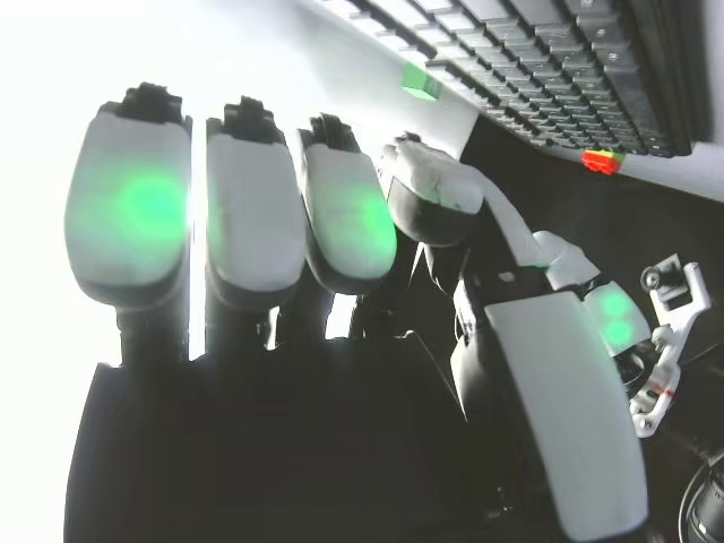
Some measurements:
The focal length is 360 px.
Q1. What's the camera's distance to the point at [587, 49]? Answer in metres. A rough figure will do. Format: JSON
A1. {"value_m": 0.15}

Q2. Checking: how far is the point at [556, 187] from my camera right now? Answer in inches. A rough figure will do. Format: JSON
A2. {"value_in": 21}

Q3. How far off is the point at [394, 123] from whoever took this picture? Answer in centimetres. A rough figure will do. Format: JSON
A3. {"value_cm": 45}

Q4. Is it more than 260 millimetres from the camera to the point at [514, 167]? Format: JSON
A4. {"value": true}

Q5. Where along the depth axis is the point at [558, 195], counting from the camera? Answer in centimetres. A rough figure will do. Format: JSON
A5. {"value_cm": 53}

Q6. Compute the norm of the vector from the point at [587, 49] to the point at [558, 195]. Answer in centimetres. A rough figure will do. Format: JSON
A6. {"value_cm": 43}

